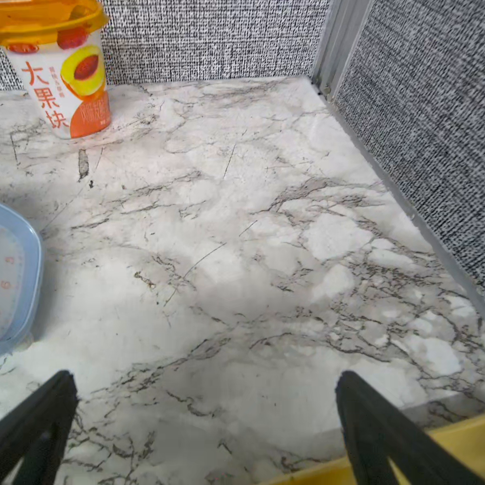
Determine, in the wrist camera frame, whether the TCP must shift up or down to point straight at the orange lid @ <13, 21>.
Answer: Looks like up.
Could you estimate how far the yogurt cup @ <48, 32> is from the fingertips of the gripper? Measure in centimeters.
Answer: My estimate: 26.0 cm.
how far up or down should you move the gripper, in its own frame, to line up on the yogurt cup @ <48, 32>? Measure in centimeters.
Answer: Move 12.6 cm up.
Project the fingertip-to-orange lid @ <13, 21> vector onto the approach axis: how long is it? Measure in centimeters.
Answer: 18.3 cm along the approach axis.
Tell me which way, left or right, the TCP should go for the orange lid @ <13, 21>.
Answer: Going by the photo, left.
